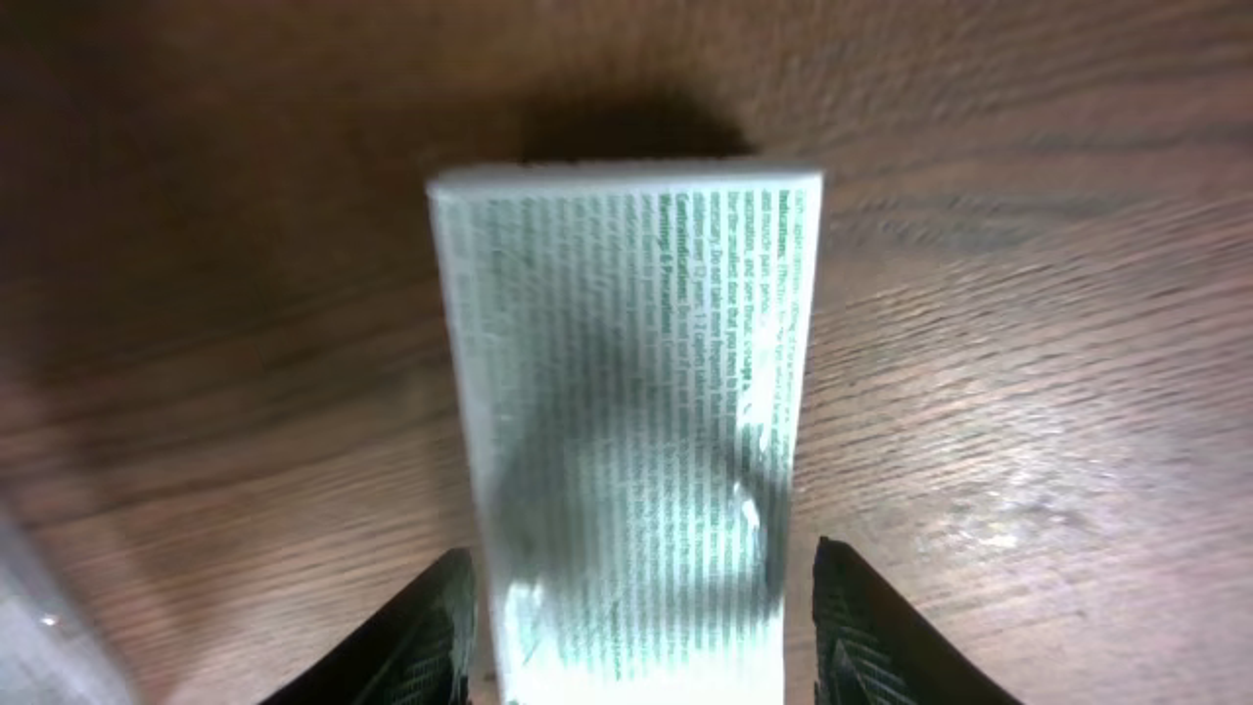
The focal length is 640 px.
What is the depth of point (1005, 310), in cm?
11.5
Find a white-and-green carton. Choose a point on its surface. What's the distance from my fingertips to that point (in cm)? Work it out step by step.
Where the fingertips would meet: at (619, 583), depth ~ 9.5 cm
White-and-green carton: at (629, 267), depth ~ 8.0 cm
Ahead = object depth - fingertip depth = 8.0 - 9.5 = -1.5 cm
Right of the fingertips ~ 0.1 cm
Down from the fingertips ~ -4.5 cm
Distance = sqrt(ahead**2 + right**2 + down**2) = sqrt((-1.5)**2 + 0.1**2 + (-4.5)**2) = 4.7 cm
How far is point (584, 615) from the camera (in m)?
0.10
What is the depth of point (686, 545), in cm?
9.3
